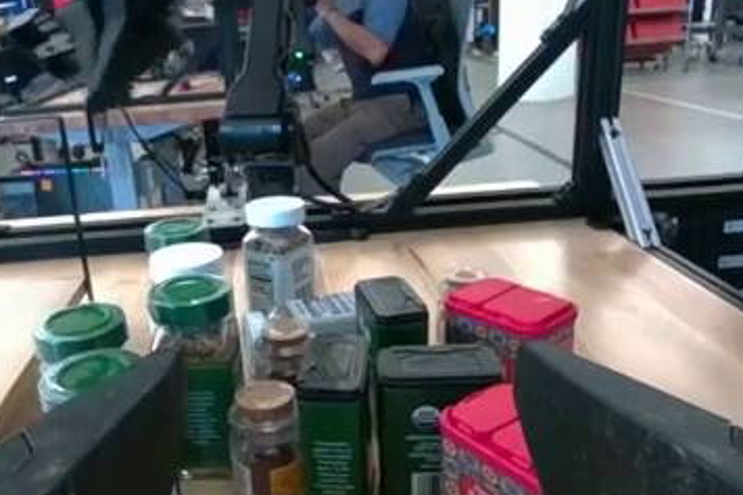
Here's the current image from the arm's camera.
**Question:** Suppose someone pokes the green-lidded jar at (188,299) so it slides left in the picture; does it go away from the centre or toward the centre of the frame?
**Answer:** away from the centre

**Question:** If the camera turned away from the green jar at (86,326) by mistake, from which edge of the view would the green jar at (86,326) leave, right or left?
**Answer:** left

